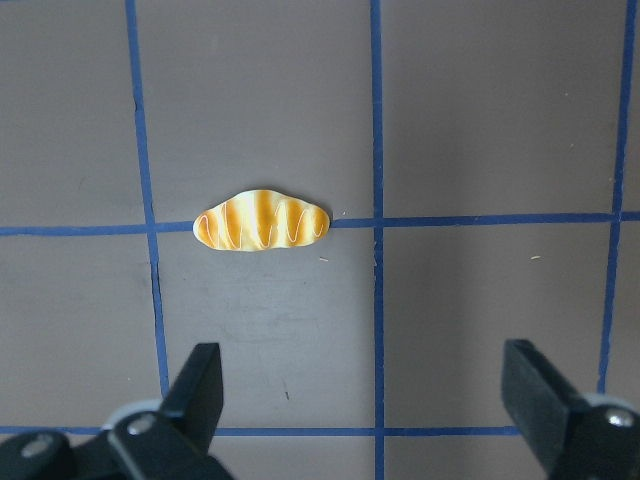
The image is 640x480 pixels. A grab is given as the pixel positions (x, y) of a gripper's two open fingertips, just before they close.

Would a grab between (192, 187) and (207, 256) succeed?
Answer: No

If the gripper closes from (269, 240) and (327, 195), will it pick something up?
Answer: No

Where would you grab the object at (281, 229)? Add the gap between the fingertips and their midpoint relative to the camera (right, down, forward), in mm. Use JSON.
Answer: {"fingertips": [[258, 179], [267, 256]], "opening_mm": 80, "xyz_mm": [-67, -20, 480]}

